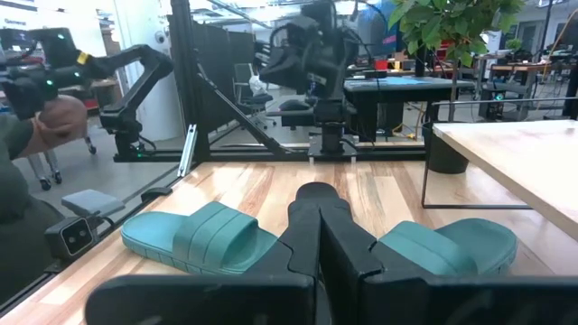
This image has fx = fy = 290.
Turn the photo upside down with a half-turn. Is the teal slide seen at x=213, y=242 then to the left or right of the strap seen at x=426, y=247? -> Right.
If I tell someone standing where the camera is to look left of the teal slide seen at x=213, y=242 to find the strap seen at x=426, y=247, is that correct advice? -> No.
